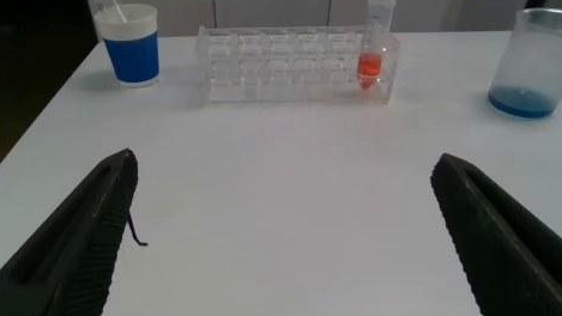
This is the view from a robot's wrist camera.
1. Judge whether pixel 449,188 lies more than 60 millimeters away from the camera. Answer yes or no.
Yes
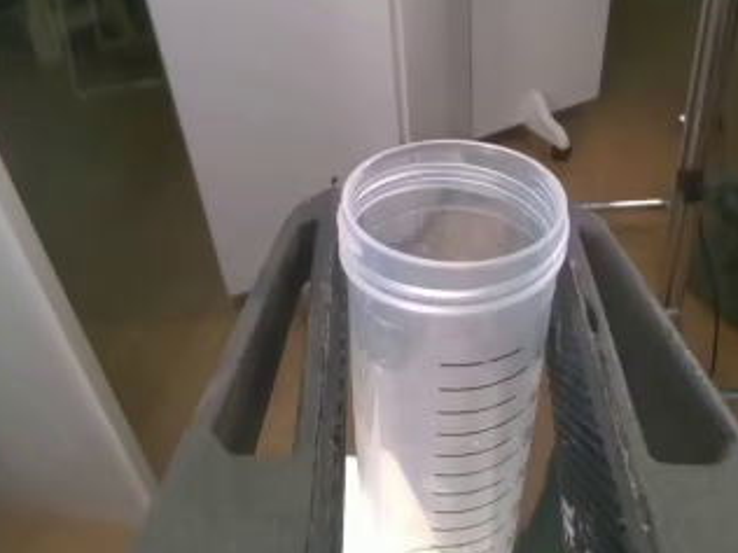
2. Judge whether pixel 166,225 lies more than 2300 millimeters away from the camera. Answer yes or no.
No
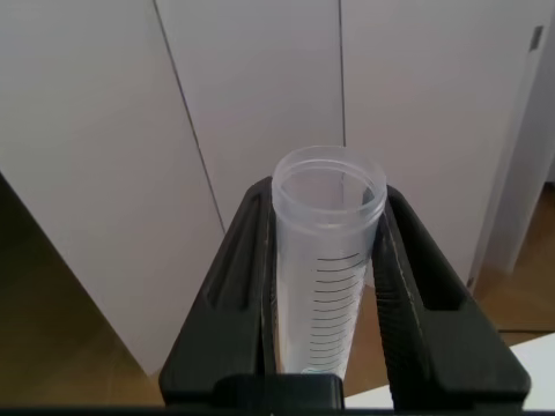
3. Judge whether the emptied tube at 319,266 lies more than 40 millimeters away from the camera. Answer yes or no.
Yes
